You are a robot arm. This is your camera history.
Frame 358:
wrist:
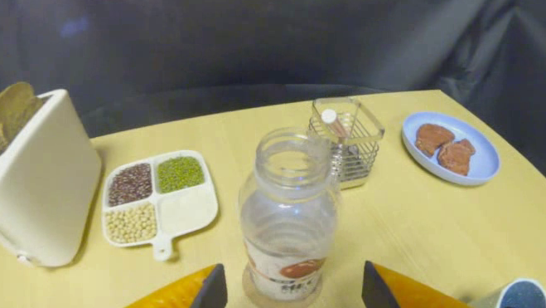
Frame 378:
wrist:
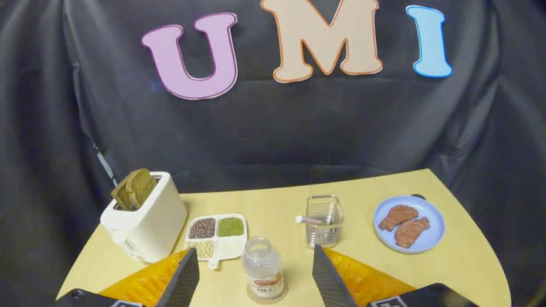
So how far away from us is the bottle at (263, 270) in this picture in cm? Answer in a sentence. The scene depth at the bottle at (263, 270) is 29.9 centimetres.
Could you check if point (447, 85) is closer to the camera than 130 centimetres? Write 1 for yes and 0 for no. 1
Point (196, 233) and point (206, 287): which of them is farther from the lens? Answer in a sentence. When point (196, 233) and point (206, 287) are compared by camera distance, the farther is point (196, 233).
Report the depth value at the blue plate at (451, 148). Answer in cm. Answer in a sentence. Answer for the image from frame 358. The distance between the lens and the blue plate at (451, 148) is 40.7 centimetres.
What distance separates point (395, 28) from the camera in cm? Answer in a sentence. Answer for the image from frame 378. From where the picture was taken, point (395, 28) is about 55.7 centimetres away.
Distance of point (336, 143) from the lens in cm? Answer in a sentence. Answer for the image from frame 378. The camera is separated from point (336, 143) by 76.7 centimetres.
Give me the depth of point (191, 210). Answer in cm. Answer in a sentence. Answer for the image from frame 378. The distance from the camera to point (191, 210) is 61.8 centimetres.
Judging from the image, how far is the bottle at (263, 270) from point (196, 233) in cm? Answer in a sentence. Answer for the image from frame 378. Between the bottle at (263, 270) and point (196, 233), the distance is 28.5 centimetres.
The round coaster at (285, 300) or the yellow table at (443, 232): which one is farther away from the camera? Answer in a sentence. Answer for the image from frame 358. Looking at the round coaster at (285, 300) and the yellow table at (443, 232), the one further back is the yellow table.
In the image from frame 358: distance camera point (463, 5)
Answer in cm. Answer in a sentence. The camera sees point (463, 5) at a depth of 55.3 centimetres.
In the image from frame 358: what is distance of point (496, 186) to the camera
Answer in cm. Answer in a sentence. In camera coordinates, point (496, 186) has a depth of 35.4 centimetres.
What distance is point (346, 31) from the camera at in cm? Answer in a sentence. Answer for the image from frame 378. Point (346, 31) has a depth from the camera of 56.8 centimetres.
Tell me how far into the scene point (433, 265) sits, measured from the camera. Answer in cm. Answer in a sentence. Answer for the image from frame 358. Point (433, 265) has a depth from the camera of 25.5 centimetres.
